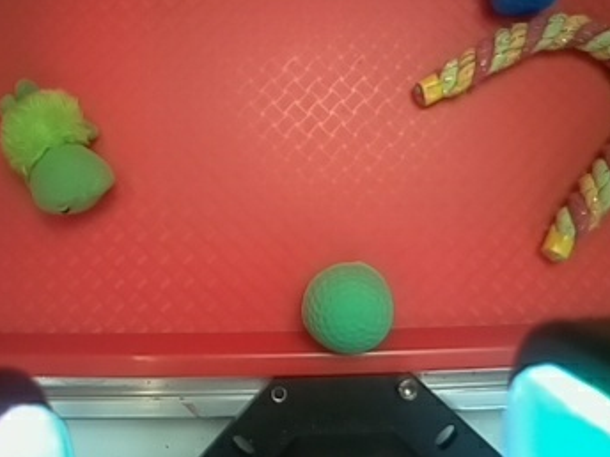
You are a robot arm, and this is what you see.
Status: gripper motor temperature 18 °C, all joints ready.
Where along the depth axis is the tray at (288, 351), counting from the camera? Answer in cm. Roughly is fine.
28cm

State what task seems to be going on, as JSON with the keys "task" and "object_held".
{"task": "possibly picking up or sorting toys from a red tray", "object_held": false}

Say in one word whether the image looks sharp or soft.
Soft

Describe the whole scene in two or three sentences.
A camera looks down on a red, textured surface with a raised edge, where a fuzzy green toy lies at the left and a green ball sits near the bottom edge. A multicoloured twisted rope curves in and out of view on the right, and part of a blue object shows at the top. Along the bottom are a metal strip, a black bracket-like part and two dark shapes with bright cyan areas at the corners.

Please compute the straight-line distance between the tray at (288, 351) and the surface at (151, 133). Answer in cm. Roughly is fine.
13cm

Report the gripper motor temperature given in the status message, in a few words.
18 °C

